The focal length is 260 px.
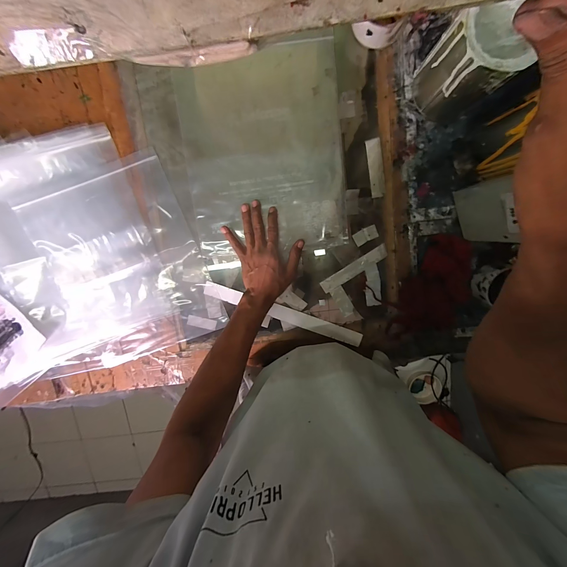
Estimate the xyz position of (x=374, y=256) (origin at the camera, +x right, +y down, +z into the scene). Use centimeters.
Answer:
(17.6, -5.3, 49.5)

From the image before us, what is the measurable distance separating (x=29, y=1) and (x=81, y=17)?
0.01 meters

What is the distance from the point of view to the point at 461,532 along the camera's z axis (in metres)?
0.18

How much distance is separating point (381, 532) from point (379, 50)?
0.62 m

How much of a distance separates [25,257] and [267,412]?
0.54 meters

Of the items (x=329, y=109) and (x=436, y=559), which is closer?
(x=436, y=559)

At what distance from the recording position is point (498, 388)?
0.844ft

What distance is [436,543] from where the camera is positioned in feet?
0.54

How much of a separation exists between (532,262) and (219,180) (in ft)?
1.46

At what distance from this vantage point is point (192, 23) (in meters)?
0.09

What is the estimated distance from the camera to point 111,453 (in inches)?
57.95

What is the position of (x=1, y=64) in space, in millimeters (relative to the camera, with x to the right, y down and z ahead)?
(-109, -84, 99)

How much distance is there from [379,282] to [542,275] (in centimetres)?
34.2

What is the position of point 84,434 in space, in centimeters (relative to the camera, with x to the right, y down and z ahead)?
(-107.7, 81.6, 139.2)

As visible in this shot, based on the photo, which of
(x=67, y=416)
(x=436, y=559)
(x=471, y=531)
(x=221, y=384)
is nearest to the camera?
(x=436, y=559)

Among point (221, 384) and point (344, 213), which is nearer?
point (221, 384)

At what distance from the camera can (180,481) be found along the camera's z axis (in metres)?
0.29

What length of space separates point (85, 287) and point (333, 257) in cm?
48.0

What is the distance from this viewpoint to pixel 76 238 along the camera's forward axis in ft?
1.59

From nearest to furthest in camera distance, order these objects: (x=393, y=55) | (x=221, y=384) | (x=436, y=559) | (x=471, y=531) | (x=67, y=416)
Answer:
(x=436, y=559) < (x=471, y=531) < (x=221, y=384) < (x=393, y=55) < (x=67, y=416)

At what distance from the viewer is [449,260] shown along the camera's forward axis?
486mm

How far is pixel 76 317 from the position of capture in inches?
20.07
